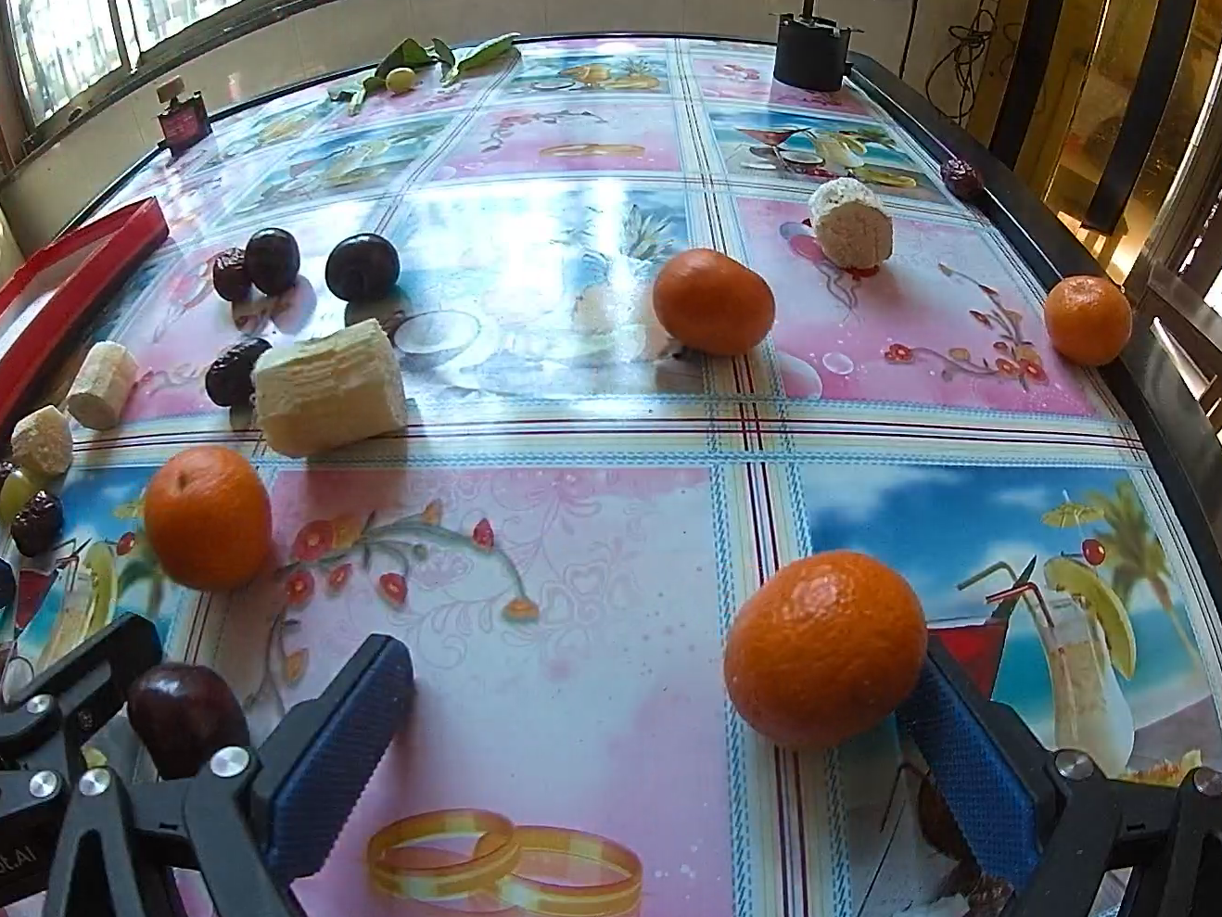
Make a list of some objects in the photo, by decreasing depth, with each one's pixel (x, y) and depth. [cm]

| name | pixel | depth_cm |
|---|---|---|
| green leaf | [488, 51] | 37.9 |
| green leaf | [409, 53] | 37.2 |
| dark red grape | [272, 261] | 17.6 |
| dark red grape | [231, 281] | 17.6 |
| dark red grape | [362, 267] | 16.8 |
| dark red grape | [228, 380] | 14.1 |
| peeled banana piece | [345, 387] | 12.5 |

